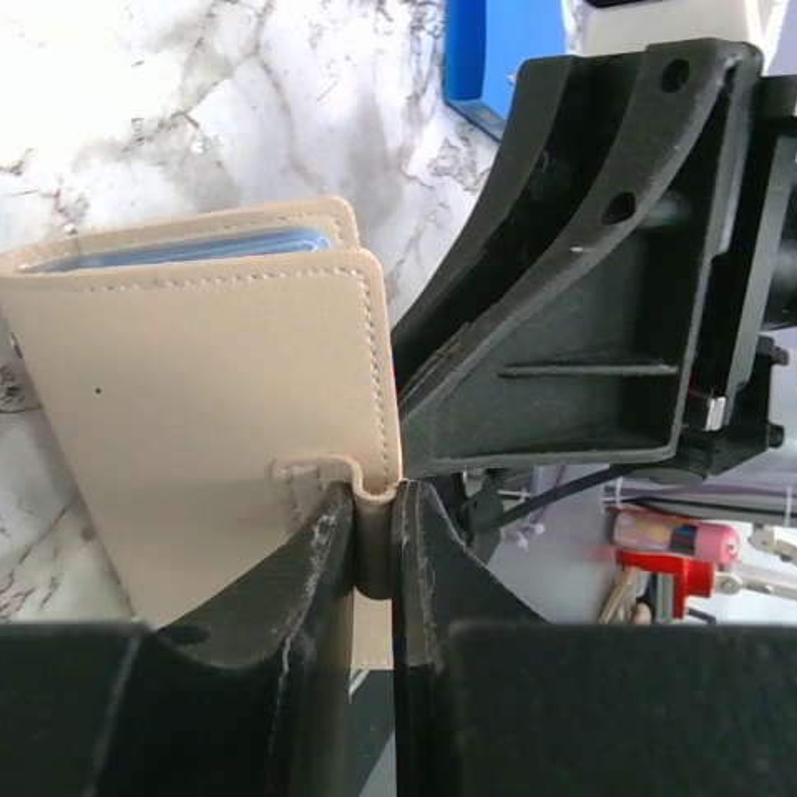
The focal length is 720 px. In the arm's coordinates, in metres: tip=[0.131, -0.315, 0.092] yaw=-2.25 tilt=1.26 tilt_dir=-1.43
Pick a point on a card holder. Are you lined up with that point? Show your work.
Card holder: at (201, 324)
Spot straight below the gripper: (286, 487)
Offset right in the picture ≈ -0.022 m
Offset up in the picture ≈ 0.036 m
Picture right, in the arm's axes = (cos(yaw), sin(yaw)) = (cos(-2.25), sin(-2.25)) = (-0.628, -0.778)
Picture up, in the arm's axes = (-sin(yaw), cos(yaw)) = (0.778, -0.628)
Move = offset right × picture right + offset up × picture up = -0.022 × (-0.628, -0.778) + 0.036 × (0.778, -0.628) = (0.042, -0.005) m
New position = tip + move = (0.131, -0.315) + (0.042, -0.005) = (0.173, -0.320) m
Distance to move = √(0.042² + (-0.005)²) = 0.042 m
Lined up (within 0.02 m)? 0.042 ≥ 0.02, so no
